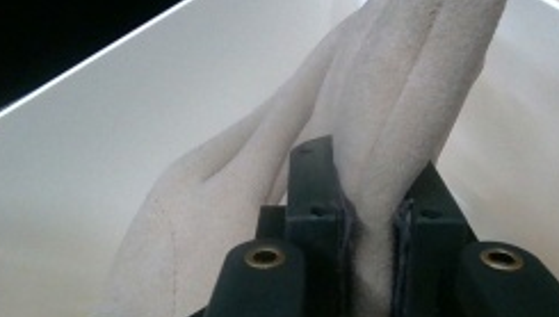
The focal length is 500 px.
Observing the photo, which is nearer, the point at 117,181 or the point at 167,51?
the point at 167,51

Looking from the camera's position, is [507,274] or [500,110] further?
[500,110]

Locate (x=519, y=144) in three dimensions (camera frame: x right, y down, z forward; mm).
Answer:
(96, -5, 192)

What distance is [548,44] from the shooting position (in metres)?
0.152

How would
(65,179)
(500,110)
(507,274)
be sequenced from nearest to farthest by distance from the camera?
(507,274), (500,110), (65,179)

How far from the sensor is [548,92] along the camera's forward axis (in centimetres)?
16.4

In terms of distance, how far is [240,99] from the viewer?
0.243m

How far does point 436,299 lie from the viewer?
0.247 ft

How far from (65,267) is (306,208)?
0.211m

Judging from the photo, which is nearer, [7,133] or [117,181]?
[7,133]

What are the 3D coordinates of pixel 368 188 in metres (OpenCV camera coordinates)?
(0.015, 0.005, 0.082)

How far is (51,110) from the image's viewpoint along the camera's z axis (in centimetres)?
19.7

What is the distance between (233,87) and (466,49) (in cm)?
16.8

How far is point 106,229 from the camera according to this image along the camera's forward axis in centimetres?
24.9

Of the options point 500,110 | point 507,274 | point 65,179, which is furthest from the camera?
point 65,179

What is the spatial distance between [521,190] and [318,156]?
0.488 feet

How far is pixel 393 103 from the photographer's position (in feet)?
0.264

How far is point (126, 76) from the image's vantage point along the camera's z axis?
205 mm

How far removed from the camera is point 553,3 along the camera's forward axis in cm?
14.2

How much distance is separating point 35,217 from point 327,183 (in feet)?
0.601

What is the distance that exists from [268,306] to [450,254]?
0.031 m

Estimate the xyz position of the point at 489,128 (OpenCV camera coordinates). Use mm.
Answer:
(89, -13, 205)

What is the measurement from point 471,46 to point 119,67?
0.157 m
